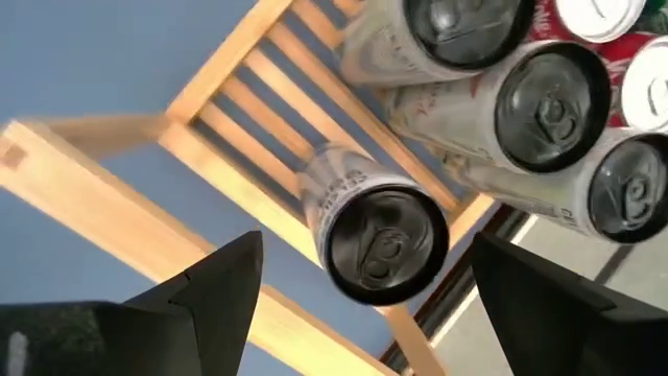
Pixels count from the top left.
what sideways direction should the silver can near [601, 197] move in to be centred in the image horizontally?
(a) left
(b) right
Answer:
a
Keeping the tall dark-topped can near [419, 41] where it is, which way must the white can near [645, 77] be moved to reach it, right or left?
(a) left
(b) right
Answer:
a
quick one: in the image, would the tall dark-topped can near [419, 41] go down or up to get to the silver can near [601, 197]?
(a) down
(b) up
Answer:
a
